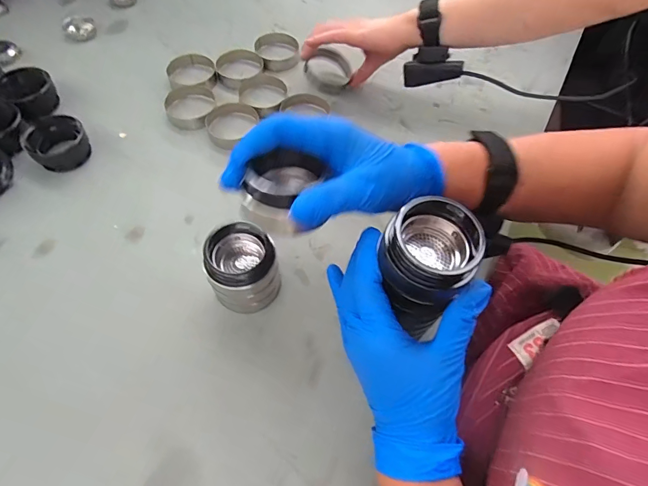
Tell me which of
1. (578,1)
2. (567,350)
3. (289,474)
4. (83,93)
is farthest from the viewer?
(83,93)

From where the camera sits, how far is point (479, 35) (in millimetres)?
472

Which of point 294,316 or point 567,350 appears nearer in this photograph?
point 567,350

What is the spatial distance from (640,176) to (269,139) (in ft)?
0.949

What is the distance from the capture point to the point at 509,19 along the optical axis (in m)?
0.463

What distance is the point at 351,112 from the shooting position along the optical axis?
1.772 feet

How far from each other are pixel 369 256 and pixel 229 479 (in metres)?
0.209

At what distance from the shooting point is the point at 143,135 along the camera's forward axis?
1.640 feet

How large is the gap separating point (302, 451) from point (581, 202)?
1.028 feet

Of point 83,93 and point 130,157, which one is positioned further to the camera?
point 83,93

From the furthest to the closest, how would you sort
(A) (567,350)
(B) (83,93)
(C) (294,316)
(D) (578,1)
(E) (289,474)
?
(B) (83,93), (D) (578,1), (C) (294,316), (E) (289,474), (A) (567,350)

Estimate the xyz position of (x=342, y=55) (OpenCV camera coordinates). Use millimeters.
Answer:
(26, -266, 563)

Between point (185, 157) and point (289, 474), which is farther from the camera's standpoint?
point (185, 157)

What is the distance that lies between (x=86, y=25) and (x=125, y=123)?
0.219 meters

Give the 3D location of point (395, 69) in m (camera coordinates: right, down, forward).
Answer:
(0.106, -0.256, 0.588)

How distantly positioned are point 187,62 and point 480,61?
440 mm

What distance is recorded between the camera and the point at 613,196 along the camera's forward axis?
0.329 m

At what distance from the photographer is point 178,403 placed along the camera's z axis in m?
0.341

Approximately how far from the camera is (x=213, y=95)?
54.0 centimetres

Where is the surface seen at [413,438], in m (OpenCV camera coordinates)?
(0.058, 0.126, 0.256)

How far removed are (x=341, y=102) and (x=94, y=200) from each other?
1.082 feet

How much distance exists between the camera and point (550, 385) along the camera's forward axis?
0.239m

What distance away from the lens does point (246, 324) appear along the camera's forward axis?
1.243 ft
